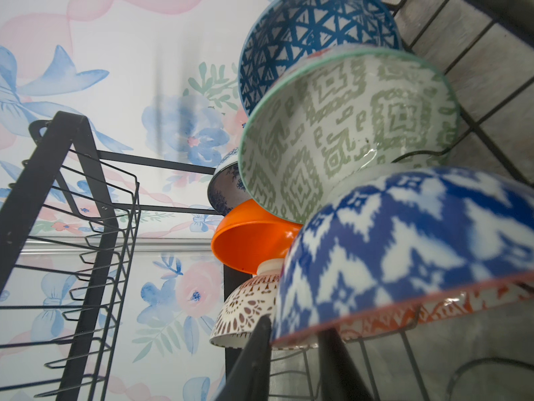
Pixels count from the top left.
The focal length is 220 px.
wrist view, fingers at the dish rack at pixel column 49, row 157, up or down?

Up

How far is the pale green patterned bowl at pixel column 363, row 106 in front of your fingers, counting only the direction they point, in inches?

3.9 inches

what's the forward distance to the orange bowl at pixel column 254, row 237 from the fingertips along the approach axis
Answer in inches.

5.6 inches

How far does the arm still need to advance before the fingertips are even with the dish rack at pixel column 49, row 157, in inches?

4.2 inches

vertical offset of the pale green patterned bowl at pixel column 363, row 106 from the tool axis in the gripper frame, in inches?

2.9 inches up

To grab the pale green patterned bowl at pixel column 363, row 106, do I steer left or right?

Right

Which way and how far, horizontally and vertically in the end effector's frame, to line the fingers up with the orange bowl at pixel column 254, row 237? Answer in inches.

1.6 inches left / 2.2 inches down

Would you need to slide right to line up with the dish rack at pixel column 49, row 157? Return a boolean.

False

